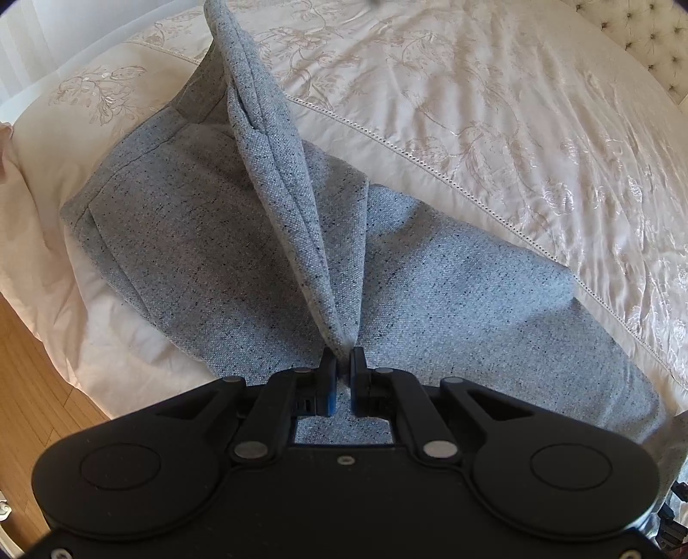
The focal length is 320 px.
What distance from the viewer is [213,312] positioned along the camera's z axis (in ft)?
0.649

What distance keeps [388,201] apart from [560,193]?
0.816 feet

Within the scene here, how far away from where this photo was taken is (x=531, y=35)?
0.597m

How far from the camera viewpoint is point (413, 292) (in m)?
0.224

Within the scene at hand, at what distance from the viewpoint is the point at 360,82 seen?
0.343m

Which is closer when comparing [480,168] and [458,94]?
[480,168]

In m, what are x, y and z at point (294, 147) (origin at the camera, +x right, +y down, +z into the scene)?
(-0.026, -0.066, 0.151)

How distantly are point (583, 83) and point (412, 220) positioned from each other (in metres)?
0.777

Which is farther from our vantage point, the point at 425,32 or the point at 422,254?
the point at 425,32

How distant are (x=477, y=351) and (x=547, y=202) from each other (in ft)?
0.718

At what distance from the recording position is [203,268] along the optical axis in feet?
0.673

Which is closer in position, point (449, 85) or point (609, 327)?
point (609, 327)

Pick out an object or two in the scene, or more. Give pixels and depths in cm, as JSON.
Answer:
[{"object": "cloth", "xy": [284, 181], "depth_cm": 14.6}, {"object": "cream embroidered bedspread", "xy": [495, 108], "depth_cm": 37.1}]

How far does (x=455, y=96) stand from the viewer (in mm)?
364

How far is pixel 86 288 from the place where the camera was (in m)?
0.210

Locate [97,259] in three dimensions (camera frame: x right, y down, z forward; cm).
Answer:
(-20.3, -1.7, 20.5)

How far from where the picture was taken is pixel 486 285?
23.5cm

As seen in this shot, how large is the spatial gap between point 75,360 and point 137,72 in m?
0.383
